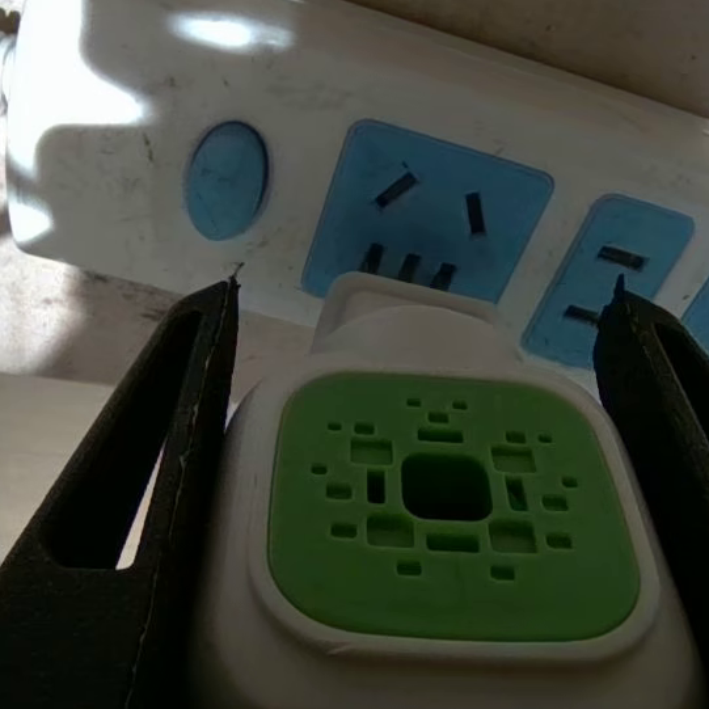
How wide do my fingers need to spread to hold the round blue button at pixel column 224, row 181? Answer in centimeters. Use a full sentence.
=> A grasp on the round blue button at pixel column 224, row 181 requires a jaw opening of about 1.5 cm.
What distance separates the round blue button at pixel column 224, row 181 from the camera? Answer in centimeters. Use a full sentence.
=> The camera sees the round blue button at pixel column 224, row 181 at a depth of 15.0 cm.
The round blue button at pixel column 224, row 181 — how long is it? Answer in centimeters. Use a full sentence.
=> End to end, the round blue button at pixel column 224, row 181 spans about 2.1 cm.
